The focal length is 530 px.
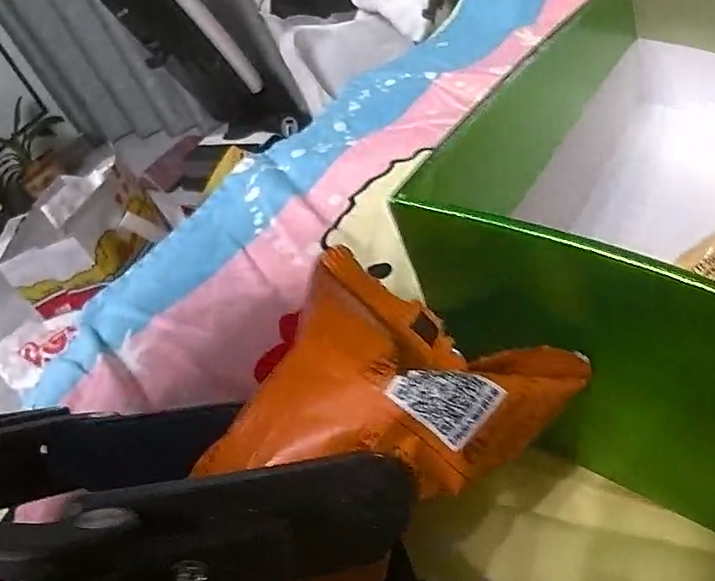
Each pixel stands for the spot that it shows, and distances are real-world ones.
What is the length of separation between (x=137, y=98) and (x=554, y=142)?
5.948ft

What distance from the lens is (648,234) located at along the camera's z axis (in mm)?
167

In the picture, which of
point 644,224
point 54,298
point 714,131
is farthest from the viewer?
point 54,298

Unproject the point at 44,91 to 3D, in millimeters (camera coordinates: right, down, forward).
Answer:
(-1233, -900, 1808)

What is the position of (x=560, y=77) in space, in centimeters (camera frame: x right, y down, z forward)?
(6.2, -6.8, 14.6)

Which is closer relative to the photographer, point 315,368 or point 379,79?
point 315,368

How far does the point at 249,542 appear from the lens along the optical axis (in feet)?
0.207

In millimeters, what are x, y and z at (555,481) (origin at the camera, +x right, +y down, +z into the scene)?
(51, 45, 120)

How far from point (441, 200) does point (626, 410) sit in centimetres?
5.5

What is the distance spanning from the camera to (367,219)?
200 mm

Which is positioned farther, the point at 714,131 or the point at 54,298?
the point at 54,298

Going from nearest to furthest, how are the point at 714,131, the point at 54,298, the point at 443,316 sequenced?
1. the point at 443,316
2. the point at 714,131
3. the point at 54,298

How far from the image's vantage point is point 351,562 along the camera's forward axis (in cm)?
7.8

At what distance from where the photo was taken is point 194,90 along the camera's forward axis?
113.4 centimetres

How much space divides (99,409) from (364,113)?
19.0cm

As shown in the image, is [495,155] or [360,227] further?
[360,227]

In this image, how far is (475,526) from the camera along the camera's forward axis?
0.118 m

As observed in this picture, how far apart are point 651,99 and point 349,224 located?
166 mm

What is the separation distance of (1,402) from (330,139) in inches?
46.00

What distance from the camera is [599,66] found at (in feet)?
0.563

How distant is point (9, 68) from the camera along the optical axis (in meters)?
1.657

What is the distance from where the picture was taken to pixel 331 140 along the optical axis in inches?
9.93

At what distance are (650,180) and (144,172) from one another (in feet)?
5.072
